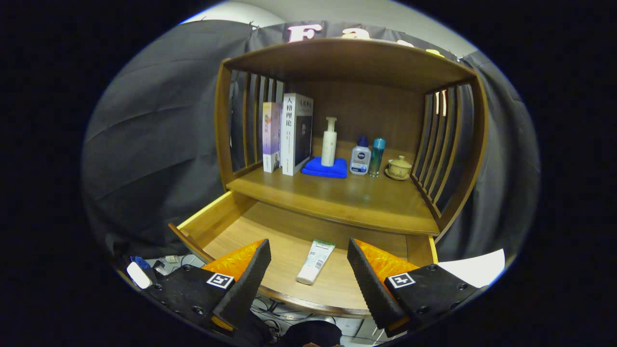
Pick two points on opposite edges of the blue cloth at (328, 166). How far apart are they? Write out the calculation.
True span ~ 13.0 cm
Edges: (305, 165), (347, 168)
Span in the image = sqrt((347 - 305)**2 + (168 - 165)**2) = 42 px
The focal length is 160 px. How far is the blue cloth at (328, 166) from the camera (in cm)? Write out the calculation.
Depth = focal length * true span / span in the image = 160 * 13.0 / 42 = 49.5 cm
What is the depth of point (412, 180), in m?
0.469
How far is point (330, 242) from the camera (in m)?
0.357
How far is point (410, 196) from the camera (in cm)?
36.5
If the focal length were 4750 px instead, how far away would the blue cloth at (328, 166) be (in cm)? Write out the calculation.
Depth = focal length * true span / span in the image = 4750 * 13.0 / 42 = 1470.2 cm
